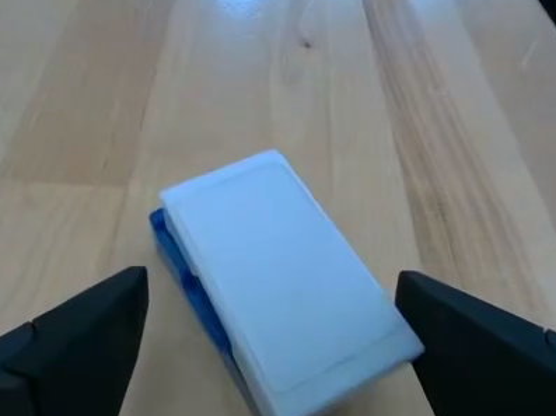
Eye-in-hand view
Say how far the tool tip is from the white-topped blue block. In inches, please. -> Around 0.4 inches to the white-topped blue block.
